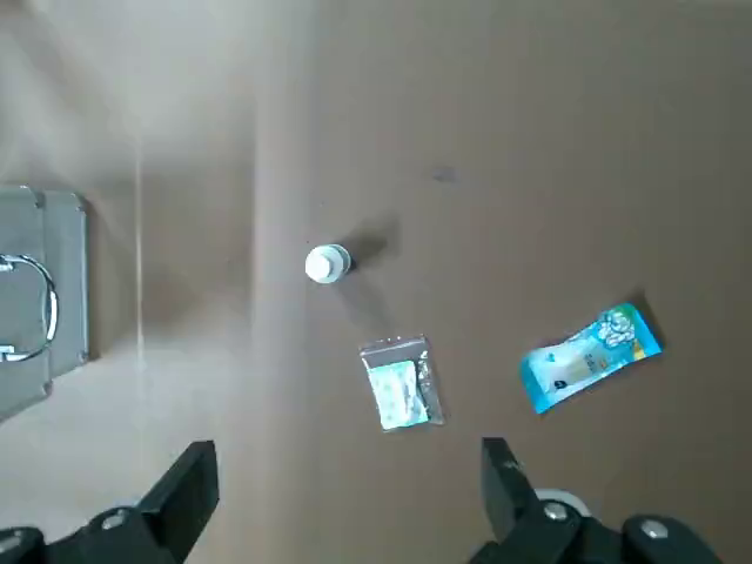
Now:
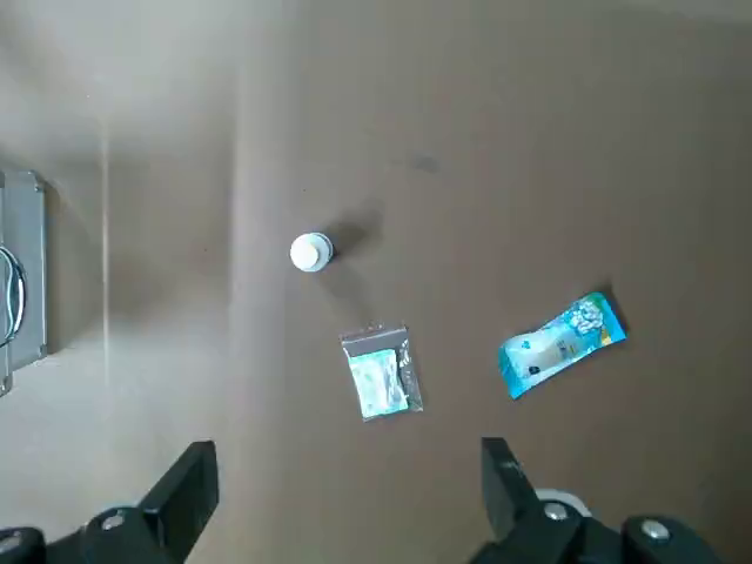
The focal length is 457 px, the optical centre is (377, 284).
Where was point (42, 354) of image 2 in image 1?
[84, 361]
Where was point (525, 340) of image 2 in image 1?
[550, 352]
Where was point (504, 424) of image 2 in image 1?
[528, 438]
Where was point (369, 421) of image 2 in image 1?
[388, 432]
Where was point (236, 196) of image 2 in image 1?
[258, 210]
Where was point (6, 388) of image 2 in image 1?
[47, 393]
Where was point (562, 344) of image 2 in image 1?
[589, 358]
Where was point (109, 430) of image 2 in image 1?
[143, 434]
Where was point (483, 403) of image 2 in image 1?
[506, 418]
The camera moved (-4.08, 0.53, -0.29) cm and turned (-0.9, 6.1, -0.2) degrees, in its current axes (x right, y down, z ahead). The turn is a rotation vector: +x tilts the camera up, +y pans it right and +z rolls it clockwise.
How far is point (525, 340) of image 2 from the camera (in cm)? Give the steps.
Match in image 1: (550, 352)
Lens distortion: small
With the camera's turn undone = (550, 352) rotated by (0.9, -6.1, 0.2) degrees = (496, 343)
Shift in x = 496 - 525 = -29 px
Pixels from centre = 496 - 377 = 119 px
Depth = (focal length * move right - pixels from centre * move ahead) / shift = (457 * (-4.08) - 119 * (-0.29)) / (-29) = (-1864.56 - (-34.51)) / (-29) = -1830.05 / (-29) = 63.1 cm
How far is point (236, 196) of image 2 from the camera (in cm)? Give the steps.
Match in image 1: (258, 210)
Lens distortion: small
With the camera's turn undone = (258, 210) rotated by (0.9, -6.1, 0.2) degrees = (204, 199)
Shift in x = 204 - 236 = -32 px
Pixels from centre = 204 - 377 = -173 px
Depth = (focal length * move right - pixels from centre * move ahead) / shift = (457 * (-4.08) - (-173) * (-0.29)) / (-32) = (-1864.56 - 50.17) / (-32) = -1914.73 / (-32) = 59.8 cm
